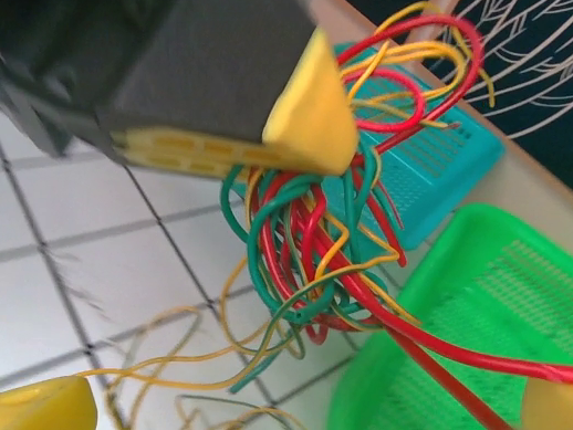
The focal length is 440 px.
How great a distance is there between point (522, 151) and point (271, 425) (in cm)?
47.6

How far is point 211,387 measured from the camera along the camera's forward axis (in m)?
0.317

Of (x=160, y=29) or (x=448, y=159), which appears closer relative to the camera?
(x=160, y=29)

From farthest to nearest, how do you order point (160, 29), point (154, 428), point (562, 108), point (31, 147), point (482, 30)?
point (482, 30) > point (562, 108) > point (31, 147) > point (154, 428) > point (160, 29)

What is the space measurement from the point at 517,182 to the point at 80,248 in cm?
53.4

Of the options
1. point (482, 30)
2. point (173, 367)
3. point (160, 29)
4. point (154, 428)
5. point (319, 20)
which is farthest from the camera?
point (319, 20)

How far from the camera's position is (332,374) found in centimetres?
36.4

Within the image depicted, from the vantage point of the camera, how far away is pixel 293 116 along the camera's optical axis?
109 mm

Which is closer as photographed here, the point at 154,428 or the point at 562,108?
the point at 154,428

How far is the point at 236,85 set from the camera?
0.341ft

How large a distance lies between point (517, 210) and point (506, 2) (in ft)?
0.875

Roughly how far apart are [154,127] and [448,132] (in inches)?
22.85

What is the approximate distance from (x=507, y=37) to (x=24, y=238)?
0.588 m

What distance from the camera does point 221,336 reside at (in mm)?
353

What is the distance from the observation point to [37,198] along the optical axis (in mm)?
385

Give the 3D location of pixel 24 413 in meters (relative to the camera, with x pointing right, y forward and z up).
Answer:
(-0.045, 0.074, -0.034)

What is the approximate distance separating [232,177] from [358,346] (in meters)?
0.301

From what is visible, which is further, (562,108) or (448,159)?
(448,159)

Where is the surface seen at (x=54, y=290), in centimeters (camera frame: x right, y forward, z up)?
(-17.6, 33.2, -5.7)

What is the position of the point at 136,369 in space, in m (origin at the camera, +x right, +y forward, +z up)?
(-0.107, 0.308, -0.111)

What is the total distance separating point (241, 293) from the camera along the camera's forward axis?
390mm

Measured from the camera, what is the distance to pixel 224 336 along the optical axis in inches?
13.91

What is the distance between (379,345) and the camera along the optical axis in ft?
0.913
